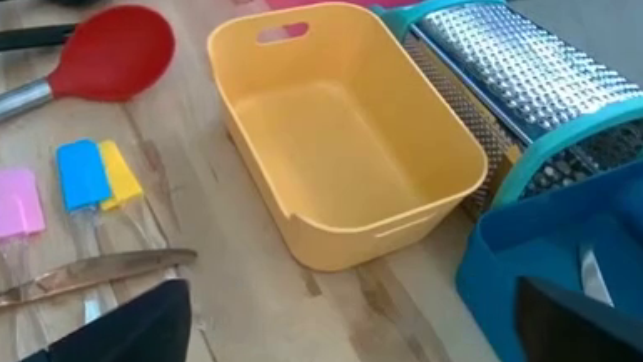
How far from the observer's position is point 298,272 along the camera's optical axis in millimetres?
386

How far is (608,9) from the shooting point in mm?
2330

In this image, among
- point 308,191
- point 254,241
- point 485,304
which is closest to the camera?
point 485,304

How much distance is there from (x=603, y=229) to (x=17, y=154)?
0.469 metres

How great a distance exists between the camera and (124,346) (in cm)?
7.4

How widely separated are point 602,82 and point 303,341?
0.282 metres

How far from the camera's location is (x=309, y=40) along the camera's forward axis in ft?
1.507

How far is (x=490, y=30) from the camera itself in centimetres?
44.4

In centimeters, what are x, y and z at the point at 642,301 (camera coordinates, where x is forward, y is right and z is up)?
(41.3, 24.5, -9.2)

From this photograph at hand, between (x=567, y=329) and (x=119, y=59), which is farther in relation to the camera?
(x=119, y=59)

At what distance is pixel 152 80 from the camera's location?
1.495 feet

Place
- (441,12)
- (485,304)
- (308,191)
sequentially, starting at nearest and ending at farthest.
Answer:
(485,304)
(308,191)
(441,12)

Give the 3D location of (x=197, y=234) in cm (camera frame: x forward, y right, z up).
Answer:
(39.2, -8.9, -3.9)

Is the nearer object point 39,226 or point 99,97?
point 39,226

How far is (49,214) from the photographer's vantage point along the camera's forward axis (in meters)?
0.383

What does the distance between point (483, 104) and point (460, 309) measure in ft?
0.489

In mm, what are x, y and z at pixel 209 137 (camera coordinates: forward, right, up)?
(450, -92, 35)

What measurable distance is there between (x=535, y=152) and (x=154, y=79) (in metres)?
0.302

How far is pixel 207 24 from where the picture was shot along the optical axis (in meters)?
0.536

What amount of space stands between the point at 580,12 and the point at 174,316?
2542 millimetres

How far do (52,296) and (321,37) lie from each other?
11.23 inches

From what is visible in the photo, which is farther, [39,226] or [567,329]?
[39,226]

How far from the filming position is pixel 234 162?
0.438m
